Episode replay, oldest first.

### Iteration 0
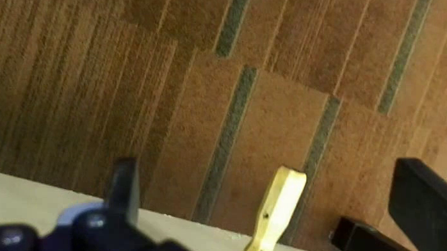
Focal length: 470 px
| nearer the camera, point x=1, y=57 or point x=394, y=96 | point x=1, y=57 |
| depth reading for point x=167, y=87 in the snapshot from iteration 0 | 1.31m |
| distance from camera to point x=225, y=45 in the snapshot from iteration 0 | 1.35m |

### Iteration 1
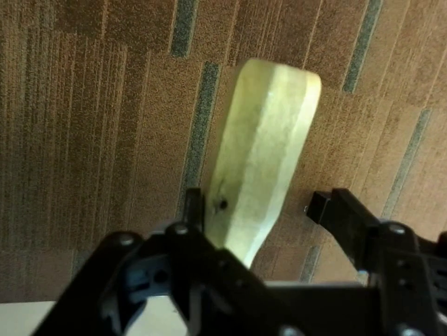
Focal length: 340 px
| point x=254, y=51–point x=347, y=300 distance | 0.98m |
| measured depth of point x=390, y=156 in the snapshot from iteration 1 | 1.42m |
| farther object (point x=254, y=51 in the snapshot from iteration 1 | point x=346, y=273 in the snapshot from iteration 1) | point x=346, y=273 in the snapshot from iteration 1 |
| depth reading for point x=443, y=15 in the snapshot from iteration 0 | 1.62m |
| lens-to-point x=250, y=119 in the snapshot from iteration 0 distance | 1.43m |
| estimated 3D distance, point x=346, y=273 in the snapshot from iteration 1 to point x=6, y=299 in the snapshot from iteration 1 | 1.33m |
